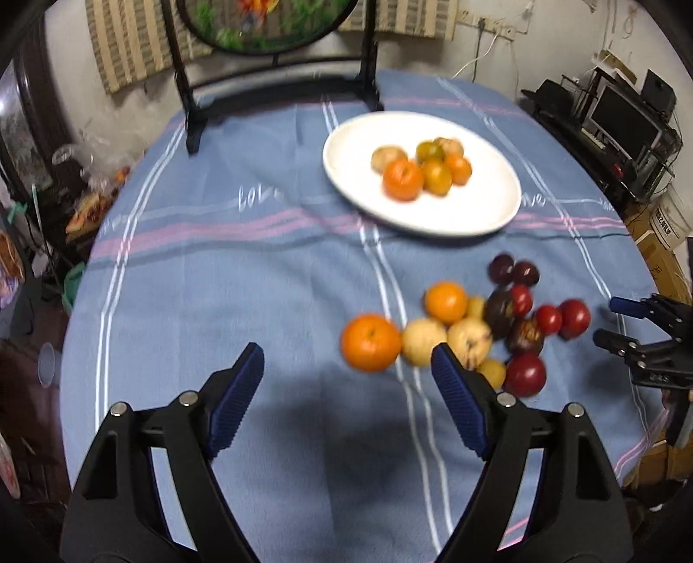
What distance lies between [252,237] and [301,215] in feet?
0.19

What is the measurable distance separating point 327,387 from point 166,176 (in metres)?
0.38

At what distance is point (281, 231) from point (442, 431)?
238 millimetres

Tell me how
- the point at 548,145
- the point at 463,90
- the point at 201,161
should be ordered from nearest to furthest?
1. the point at 201,161
2. the point at 548,145
3. the point at 463,90

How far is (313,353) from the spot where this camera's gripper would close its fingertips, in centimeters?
8.3

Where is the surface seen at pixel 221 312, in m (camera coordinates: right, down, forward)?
(-0.112, 0.034, 0.220)

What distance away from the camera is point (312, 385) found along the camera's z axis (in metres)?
0.19

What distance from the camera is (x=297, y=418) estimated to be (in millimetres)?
177

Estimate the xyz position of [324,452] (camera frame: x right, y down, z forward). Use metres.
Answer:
(-0.016, 0.130, 0.163)

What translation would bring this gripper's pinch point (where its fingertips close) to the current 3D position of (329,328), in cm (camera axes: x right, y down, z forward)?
(-1.3, 0.9, 8.4)

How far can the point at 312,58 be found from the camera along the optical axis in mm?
350

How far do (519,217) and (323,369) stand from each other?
30.0cm

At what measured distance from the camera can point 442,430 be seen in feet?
0.56

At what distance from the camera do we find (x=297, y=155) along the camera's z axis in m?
0.34

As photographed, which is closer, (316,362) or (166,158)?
(316,362)

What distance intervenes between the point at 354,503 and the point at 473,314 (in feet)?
0.59

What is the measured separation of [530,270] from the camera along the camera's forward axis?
0.23 metres

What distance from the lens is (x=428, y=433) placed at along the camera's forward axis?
17.0cm

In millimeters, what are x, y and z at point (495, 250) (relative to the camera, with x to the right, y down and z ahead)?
(165, -27, 261)

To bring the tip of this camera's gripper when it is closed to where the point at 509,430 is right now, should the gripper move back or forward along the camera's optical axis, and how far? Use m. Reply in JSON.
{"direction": "back", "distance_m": 0.075}

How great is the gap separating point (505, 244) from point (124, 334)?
16.83 inches

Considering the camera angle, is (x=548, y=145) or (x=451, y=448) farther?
(x=548, y=145)

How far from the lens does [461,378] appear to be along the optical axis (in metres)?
0.08

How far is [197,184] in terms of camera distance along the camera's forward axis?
0.31 meters

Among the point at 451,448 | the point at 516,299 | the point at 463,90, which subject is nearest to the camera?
the point at 451,448

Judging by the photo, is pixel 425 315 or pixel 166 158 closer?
pixel 425 315

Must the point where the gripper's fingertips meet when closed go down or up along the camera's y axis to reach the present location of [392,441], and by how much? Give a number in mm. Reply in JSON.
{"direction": "down", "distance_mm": 89}
